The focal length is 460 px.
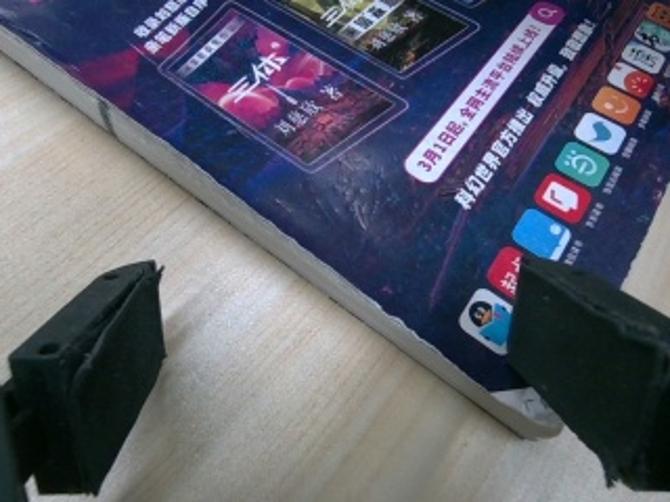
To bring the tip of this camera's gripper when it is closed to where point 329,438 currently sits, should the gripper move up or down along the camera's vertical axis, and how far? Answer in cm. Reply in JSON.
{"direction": "down", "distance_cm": 3.3}

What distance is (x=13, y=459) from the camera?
0.045 metres

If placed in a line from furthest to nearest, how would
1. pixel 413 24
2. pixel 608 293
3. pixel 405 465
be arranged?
pixel 413 24 → pixel 405 465 → pixel 608 293

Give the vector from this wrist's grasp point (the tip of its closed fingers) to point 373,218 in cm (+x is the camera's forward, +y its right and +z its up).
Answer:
(0.1, 0.9, 1.6)

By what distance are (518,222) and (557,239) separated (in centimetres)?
1.0

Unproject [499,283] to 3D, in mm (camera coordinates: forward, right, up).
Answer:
(111, 39, -8)

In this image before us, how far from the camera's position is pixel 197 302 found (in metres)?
0.109

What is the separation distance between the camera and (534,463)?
0.340 feet

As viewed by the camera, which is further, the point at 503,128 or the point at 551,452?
the point at 503,128

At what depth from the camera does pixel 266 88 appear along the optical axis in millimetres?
131

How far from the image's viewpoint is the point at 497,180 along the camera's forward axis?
0.126 metres

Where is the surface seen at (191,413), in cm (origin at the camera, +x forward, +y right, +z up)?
(9.7, -3.1, -3.6)

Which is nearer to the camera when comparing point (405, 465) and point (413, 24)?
point (405, 465)

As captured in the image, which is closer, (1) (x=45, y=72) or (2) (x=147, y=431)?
(2) (x=147, y=431)

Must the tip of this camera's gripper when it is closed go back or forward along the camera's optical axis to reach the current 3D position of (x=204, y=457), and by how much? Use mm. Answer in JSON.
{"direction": "back", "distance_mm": 20}

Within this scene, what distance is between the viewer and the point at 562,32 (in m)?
0.160

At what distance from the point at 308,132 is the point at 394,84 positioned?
3.4cm

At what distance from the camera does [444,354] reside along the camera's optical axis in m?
0.100

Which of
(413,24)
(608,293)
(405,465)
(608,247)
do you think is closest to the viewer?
(608,293)

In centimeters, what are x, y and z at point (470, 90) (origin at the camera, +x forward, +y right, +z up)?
(14.2, 4.1, 4.9)

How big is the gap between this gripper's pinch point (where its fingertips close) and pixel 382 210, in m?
0.021

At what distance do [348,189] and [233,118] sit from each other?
0.125ft

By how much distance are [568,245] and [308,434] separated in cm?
7.9

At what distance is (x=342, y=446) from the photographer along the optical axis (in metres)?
0.099

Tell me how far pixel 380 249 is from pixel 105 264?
0.223 feet

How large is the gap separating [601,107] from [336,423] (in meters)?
0.124

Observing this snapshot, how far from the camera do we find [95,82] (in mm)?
120
